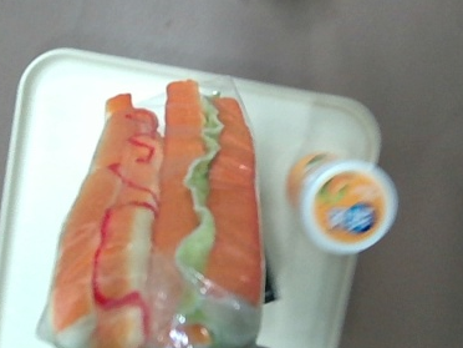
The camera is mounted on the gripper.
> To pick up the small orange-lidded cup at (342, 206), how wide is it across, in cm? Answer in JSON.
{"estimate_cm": 5.9}
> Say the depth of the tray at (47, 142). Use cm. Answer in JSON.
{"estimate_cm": 36.1}
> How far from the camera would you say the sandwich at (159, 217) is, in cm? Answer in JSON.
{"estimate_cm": 11.3}
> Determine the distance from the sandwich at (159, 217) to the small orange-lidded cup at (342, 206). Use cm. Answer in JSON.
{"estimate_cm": 19.1}
